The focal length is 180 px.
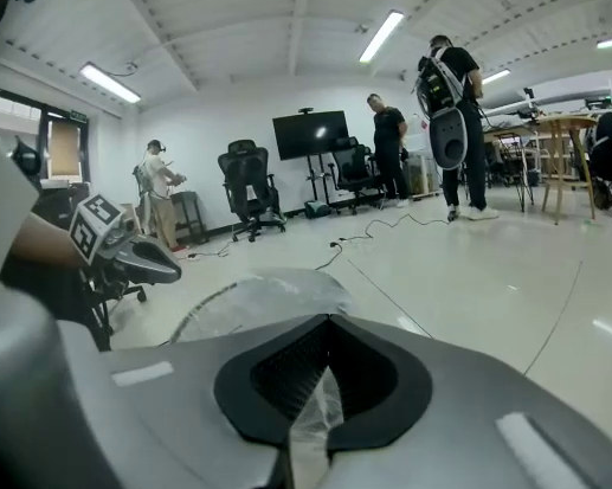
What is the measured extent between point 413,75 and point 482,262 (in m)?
4.833

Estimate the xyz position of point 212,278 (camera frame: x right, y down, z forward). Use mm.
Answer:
(-618, 228, 1132)

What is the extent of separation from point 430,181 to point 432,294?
2878 mm

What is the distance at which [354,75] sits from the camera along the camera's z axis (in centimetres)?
263.3

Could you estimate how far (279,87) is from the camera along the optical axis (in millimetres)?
2616

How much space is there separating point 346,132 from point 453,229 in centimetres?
243.5

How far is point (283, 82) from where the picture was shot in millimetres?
2596

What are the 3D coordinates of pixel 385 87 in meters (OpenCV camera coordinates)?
(1.560, -3.304, 2.709)

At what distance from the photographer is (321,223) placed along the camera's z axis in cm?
217.6

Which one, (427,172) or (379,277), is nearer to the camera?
(379,277)

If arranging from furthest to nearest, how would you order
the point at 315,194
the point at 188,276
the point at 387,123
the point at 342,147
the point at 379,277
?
the point at 315,194 > the point at 342,147 > the point at 387,123 > the point at 188,276 > the point at 379,277

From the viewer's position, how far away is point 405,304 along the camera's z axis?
511mm

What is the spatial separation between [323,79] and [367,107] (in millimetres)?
1013

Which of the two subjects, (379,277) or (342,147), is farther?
(342,147)

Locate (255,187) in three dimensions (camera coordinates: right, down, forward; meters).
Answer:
(-0.570, -0.618, 1.906)

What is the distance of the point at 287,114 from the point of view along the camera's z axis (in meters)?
2.762

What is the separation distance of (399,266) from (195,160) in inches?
140.21

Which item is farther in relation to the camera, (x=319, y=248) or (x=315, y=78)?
(x=315, y=78)

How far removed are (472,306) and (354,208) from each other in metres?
1.978

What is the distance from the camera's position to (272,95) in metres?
2.649

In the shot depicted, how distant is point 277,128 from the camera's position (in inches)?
98.98

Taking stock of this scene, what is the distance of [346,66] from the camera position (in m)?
2.502

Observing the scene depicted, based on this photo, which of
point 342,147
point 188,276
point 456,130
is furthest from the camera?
point 342,147
